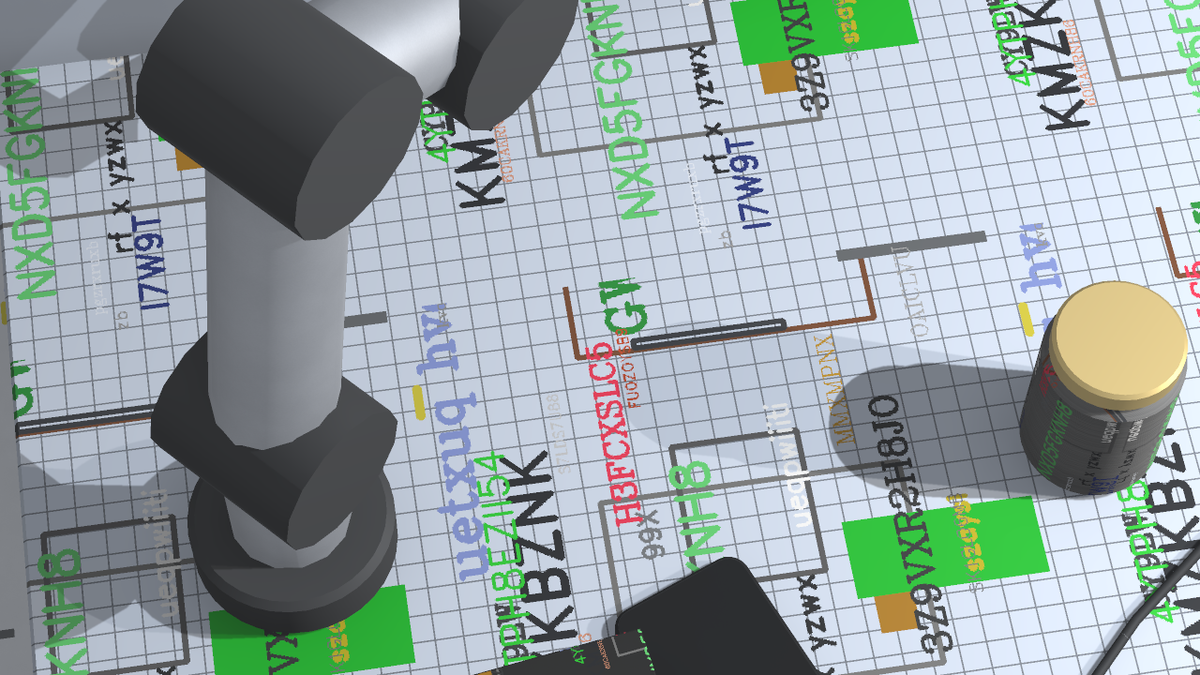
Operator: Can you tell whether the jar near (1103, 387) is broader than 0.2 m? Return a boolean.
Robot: False
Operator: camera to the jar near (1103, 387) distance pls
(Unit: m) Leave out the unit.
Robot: 1.49
